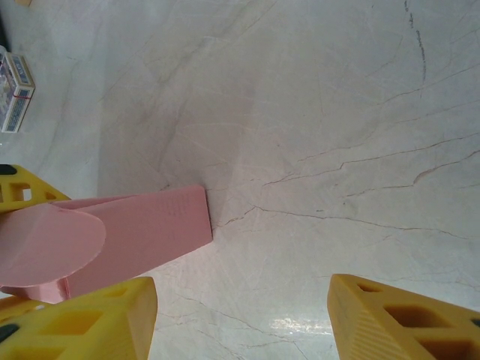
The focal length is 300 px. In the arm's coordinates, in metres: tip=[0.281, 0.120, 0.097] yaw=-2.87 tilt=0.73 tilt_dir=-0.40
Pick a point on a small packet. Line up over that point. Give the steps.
Small packet: pixel (15, 92)
Where the gripper would land: (329, 239)
Gap right in the image ≈ -0.383 m
Gap up in the image ≈ 0.141 m
Image right, in the arm's axes = (cos(yaw), sin(yaw)) = (cos(-2.87), sin(-2.87)) = (-0.963, -0.268)
Image up, in the arm's axes = (-sin(yaw), cos(yaw)) = (0.268, -0.963)
Move = gap right * image right + gap up * image up = -0.383 * (-0.963, -0.268) + 0.141 * (0.268, -0.963) = (0.407, -0.033) m
Target = tip + move = (0.281, 0.120) + (0.407, -0.033) = (0.688, 0.087) m
Distance to move = sqrt(0.407^2 + (-0.033)^2) = 0.408 m
Lined up already (within 0.02 m)? 0.408 >= 0.02, so no
